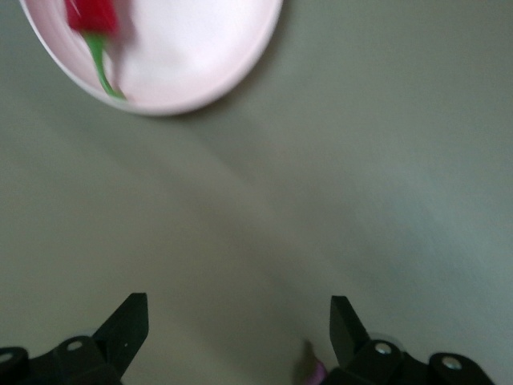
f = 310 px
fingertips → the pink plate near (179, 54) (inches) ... 7.9
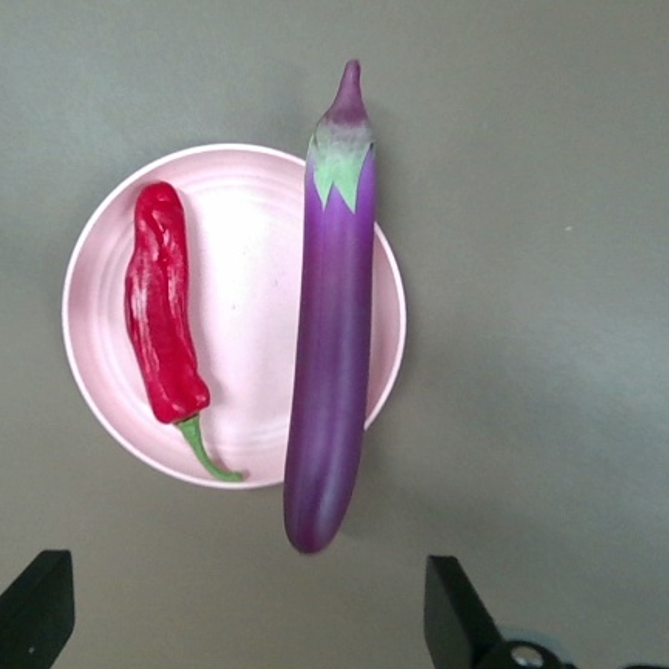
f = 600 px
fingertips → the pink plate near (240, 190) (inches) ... 9.6
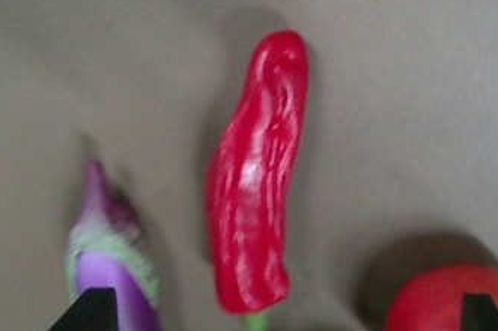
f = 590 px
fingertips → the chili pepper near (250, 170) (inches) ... 4.0
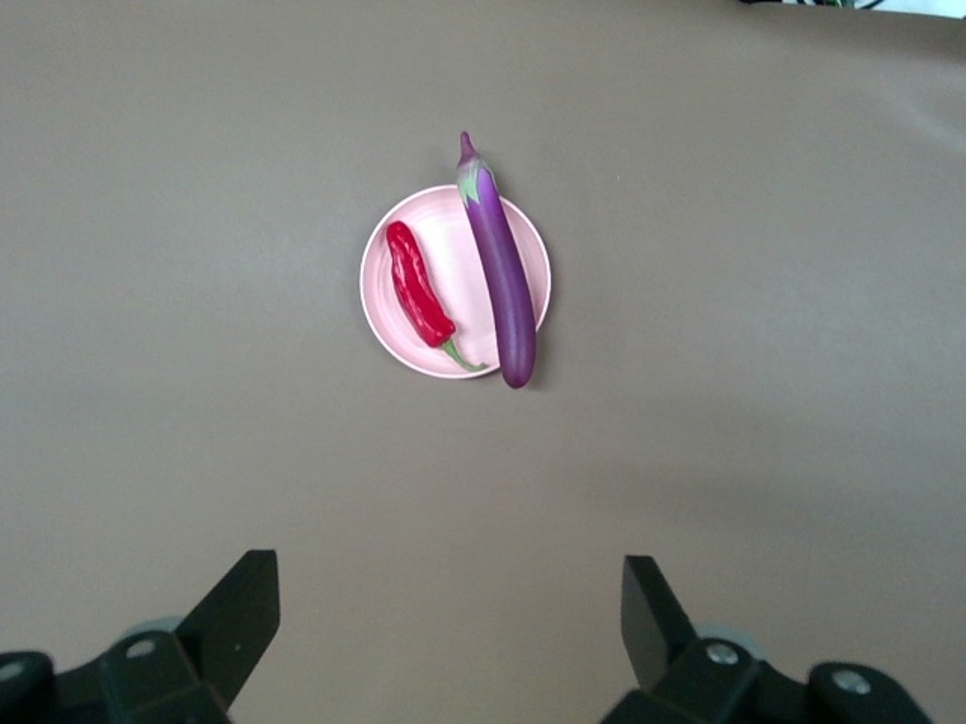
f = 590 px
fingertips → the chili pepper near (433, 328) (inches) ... 17.5
